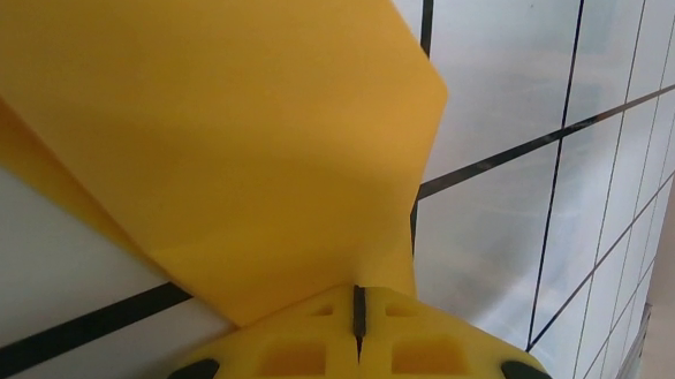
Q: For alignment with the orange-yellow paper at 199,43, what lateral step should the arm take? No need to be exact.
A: 0.02 meters left
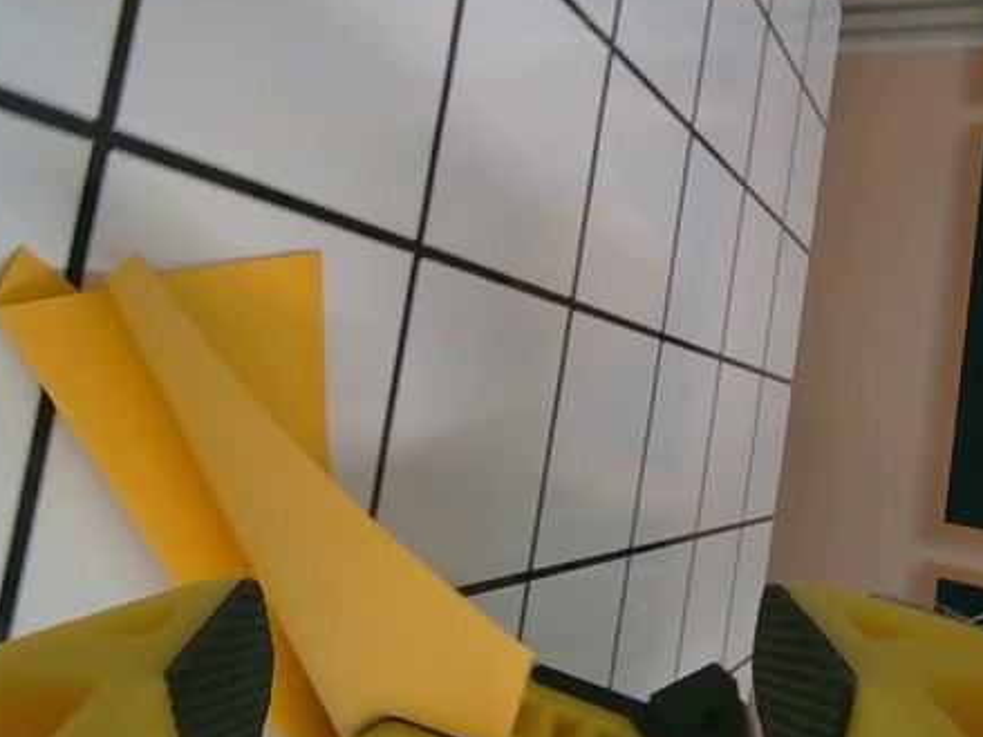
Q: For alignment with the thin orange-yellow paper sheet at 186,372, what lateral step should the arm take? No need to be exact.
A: 0.06 meters left
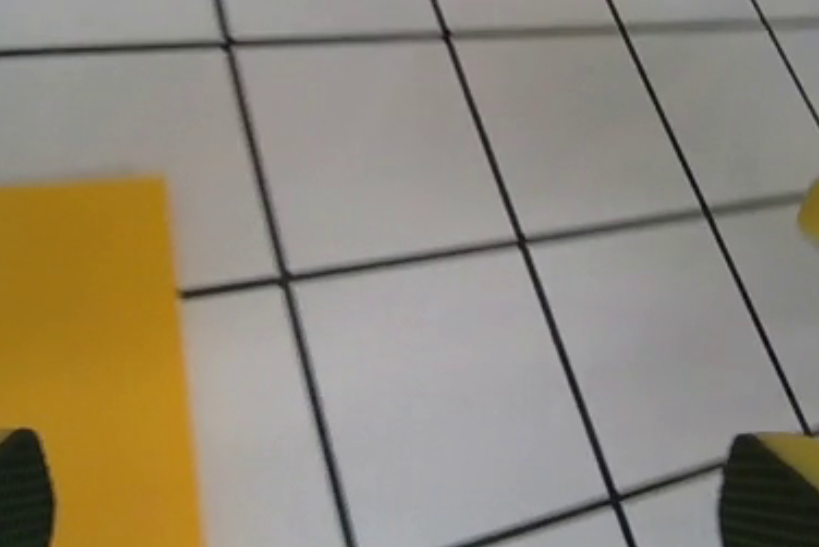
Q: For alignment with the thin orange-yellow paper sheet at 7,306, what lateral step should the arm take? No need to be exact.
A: 0.12 meters left
